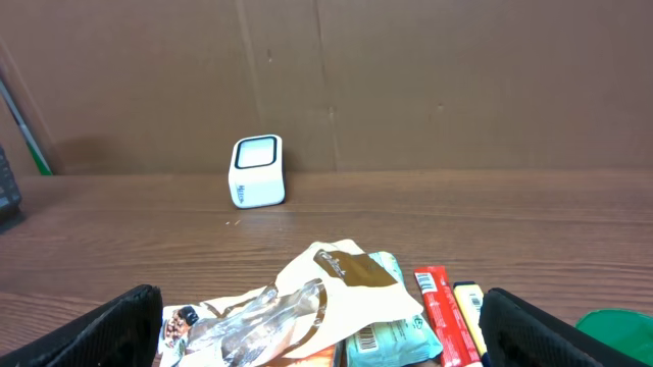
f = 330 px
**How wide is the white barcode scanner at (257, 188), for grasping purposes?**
About 89 mm

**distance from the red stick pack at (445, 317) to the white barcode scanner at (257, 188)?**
About 350 mm

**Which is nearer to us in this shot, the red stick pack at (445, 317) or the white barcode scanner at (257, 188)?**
The red stick pack

